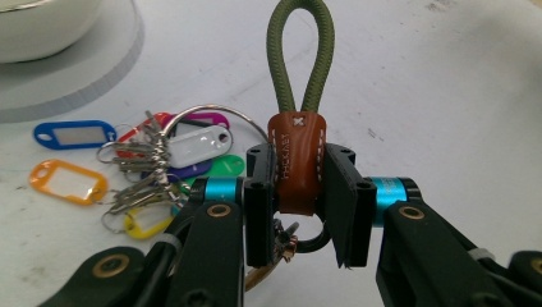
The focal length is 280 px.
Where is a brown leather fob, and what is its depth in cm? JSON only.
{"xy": [295, 128], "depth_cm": 9.5}
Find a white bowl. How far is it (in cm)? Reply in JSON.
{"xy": [44, 24], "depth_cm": 15.9}
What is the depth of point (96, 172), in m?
0.183
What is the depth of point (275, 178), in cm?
9.1
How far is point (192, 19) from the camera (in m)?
0.262
